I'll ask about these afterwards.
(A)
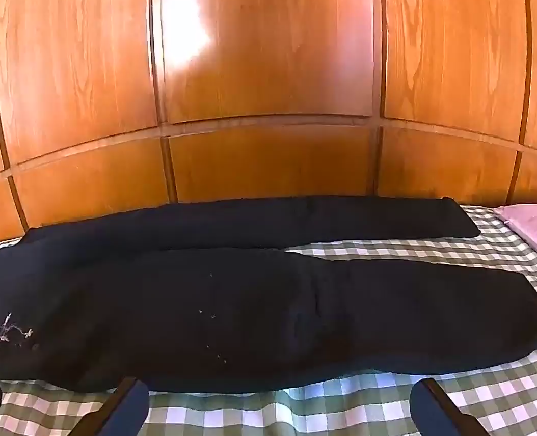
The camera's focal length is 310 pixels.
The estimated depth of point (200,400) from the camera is 19.9 centimeters.
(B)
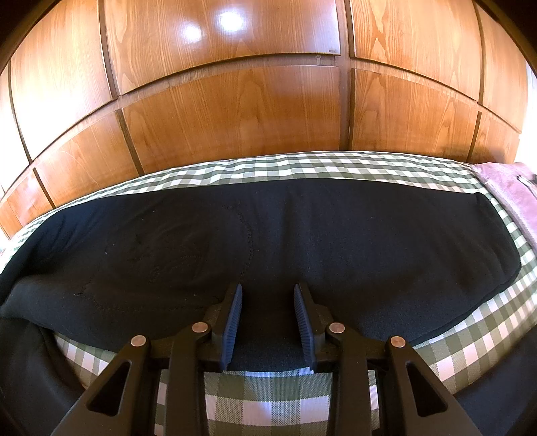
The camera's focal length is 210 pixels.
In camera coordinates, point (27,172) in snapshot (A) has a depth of 53.5 centimeters.
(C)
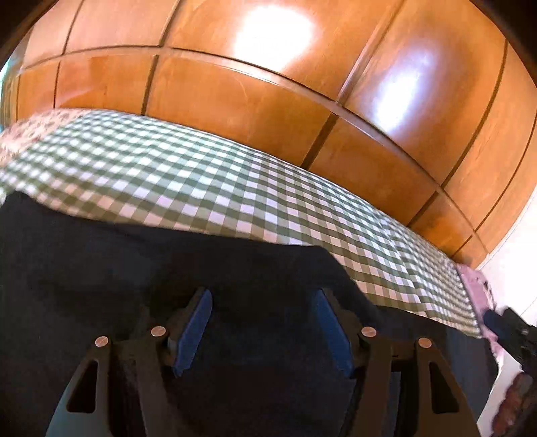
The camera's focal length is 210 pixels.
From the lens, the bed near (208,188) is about 22.9 centimeters away.
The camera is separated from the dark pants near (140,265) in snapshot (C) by 12.6 centimeters.
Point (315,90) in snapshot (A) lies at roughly 52.1 centimeters from the camera.
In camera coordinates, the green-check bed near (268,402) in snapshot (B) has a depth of 8.1 centimeters.
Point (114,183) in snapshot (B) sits 34.5 centimeters from the camera.
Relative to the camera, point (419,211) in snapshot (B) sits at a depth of 16.8 centimeters.
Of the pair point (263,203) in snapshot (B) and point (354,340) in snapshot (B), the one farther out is point (263,203) in snapshot (B).
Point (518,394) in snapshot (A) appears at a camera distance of 17.1 centimeters.
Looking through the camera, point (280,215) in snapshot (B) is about 16.8 centimeters away.
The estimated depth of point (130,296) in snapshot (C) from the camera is 10.8 centimeters.
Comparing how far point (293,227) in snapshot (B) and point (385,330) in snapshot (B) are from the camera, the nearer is point (385,330) in snapshot (B).
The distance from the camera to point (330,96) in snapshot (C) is 32.4 centimeters.
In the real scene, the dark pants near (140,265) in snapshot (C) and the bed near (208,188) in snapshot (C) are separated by 12.9 centimeters, point to point.
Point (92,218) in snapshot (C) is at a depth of 13.8 centimeters.
